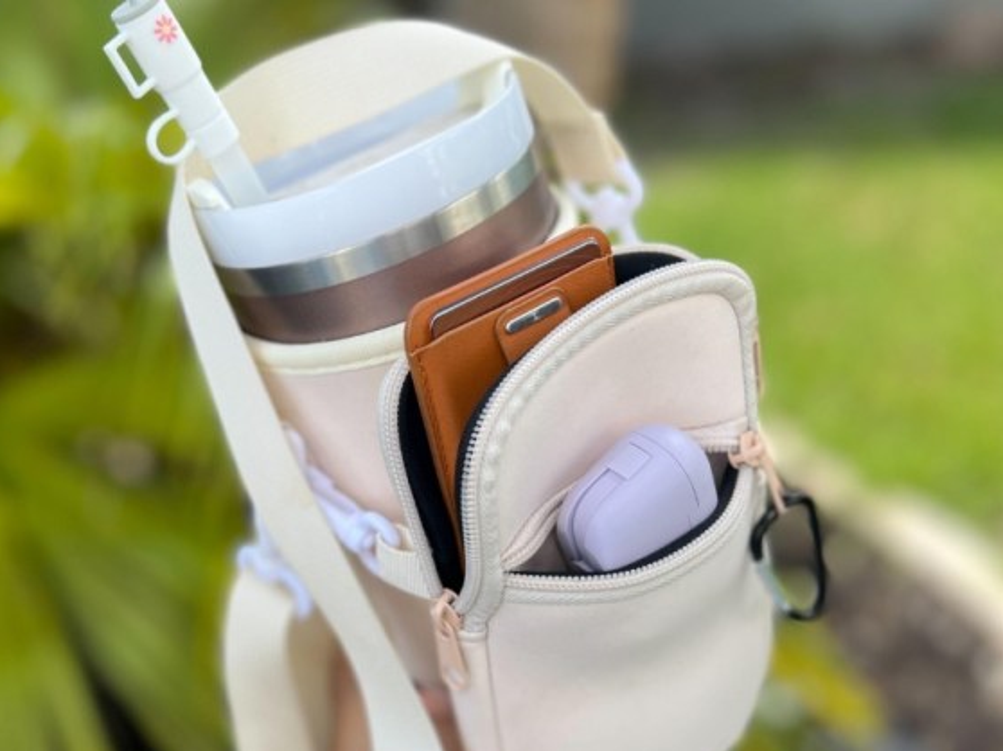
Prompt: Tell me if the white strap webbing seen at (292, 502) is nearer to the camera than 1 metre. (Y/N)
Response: Y

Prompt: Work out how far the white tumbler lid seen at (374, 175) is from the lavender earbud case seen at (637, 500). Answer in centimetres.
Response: about 11.7 centimetres

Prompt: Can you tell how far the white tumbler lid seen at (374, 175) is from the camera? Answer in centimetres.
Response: about 49.7 centimetres

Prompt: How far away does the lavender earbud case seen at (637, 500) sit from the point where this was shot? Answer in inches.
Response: about 19.3 inches

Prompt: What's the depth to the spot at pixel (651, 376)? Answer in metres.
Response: about 0.503 metres

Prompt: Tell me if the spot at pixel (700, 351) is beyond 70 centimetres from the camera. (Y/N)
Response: N

